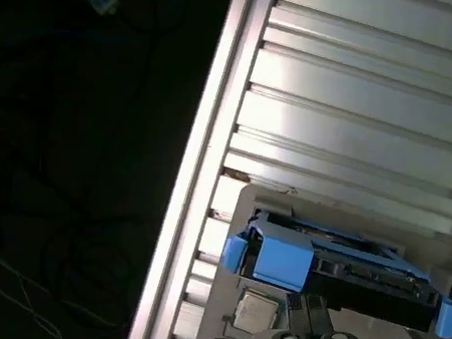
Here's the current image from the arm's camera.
In camera coordinates, the processor chip has a depth of 13.1 inches.
Width-wise, the processor chip comes in at 1.3 inches.
